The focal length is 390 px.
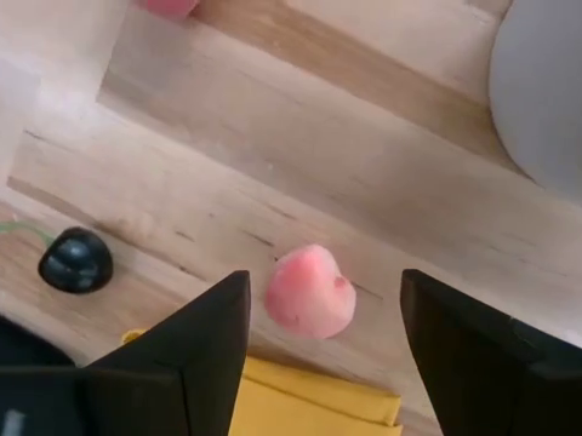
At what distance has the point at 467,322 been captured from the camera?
7.3 cm

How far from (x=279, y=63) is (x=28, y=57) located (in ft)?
0.315

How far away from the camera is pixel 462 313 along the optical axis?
77mm

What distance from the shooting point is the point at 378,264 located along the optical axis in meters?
0.153

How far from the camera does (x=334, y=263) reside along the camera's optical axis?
0.474ft

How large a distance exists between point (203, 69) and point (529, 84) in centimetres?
10.8

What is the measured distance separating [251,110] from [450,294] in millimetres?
97

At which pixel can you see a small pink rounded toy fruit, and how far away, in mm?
(311, 291), 134 mm

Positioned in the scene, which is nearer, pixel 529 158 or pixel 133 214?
pixel 529 158

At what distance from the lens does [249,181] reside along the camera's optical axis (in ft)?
0.496

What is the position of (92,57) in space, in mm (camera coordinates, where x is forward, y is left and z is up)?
(147, 74, 60)

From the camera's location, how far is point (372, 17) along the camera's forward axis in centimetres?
13.9

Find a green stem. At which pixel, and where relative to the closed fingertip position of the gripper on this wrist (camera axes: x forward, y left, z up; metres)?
[15,225], offset (0.052, 0.124, 0.016)

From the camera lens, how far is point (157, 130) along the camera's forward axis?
15.0 cm

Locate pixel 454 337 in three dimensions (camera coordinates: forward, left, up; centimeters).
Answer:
(7.7, -3.2, -2.3)

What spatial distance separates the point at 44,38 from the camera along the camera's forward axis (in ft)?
0.483

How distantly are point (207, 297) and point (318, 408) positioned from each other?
95 mm

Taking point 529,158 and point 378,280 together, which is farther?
point 378,280
